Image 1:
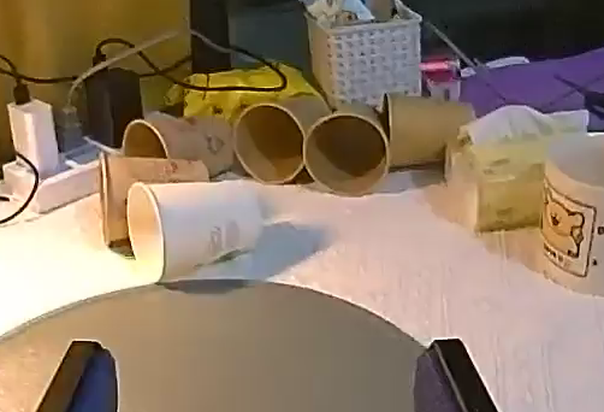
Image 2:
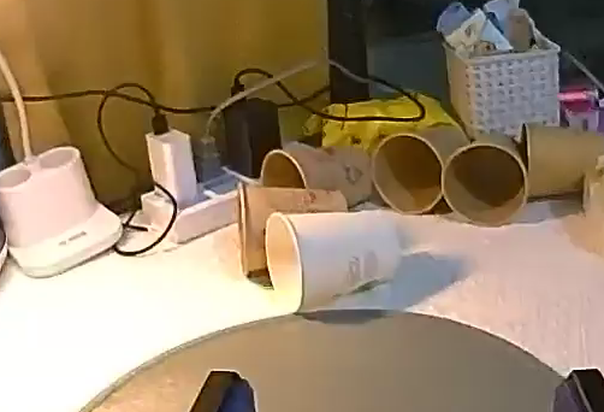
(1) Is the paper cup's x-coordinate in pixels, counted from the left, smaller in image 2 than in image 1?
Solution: No.
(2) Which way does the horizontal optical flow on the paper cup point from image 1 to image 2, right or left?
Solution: Right.
